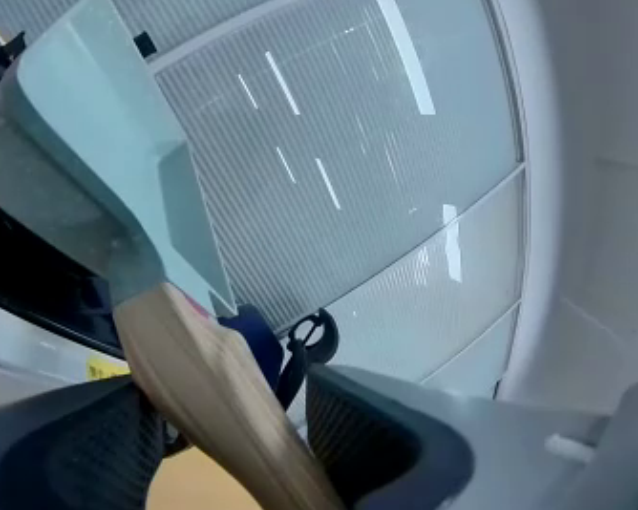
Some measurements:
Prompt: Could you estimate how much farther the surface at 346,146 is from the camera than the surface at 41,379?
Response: Estimated 36.1 inches.

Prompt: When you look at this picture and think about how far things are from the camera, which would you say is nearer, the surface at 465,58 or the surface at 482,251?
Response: The surface at 465,58 sits closer.

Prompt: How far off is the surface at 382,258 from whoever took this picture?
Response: The depth is 51.0 inches.

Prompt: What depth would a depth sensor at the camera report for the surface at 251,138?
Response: The depth is 33.3 inches.

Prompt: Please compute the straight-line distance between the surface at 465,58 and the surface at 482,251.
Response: Approximately 39.8 inches.

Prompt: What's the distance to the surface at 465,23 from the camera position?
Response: Roughly 40.3 inches from the viewpoint.

